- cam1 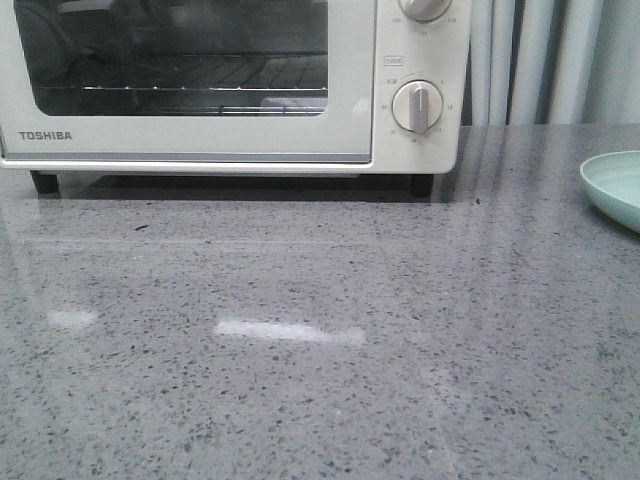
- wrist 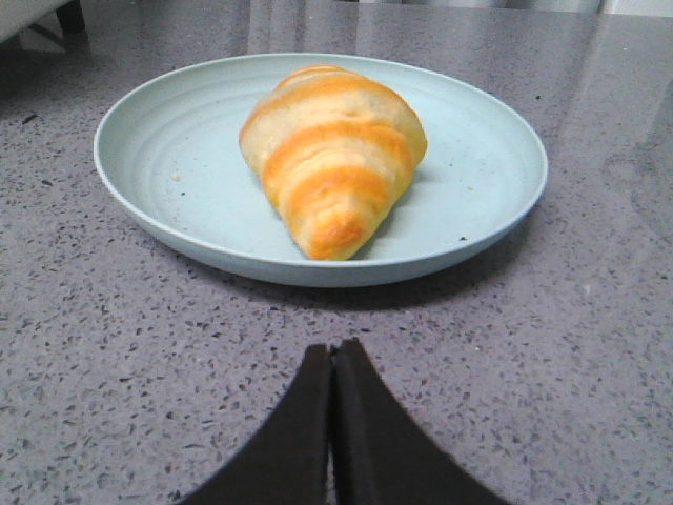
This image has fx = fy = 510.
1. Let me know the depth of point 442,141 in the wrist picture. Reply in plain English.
That's 28.8 centimeters.
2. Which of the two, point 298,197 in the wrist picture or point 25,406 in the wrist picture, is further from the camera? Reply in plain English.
It would be point 298,197 in the wrist picture.
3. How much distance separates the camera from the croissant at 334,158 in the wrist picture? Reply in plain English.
About 20.2 centimeters from the camera.
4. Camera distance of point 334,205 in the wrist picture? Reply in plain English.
Point 334,205 in the wrist picture sits about 19.2 centimeters away.
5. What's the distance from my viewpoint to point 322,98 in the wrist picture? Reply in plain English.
Roughly 21.4 centimeters.
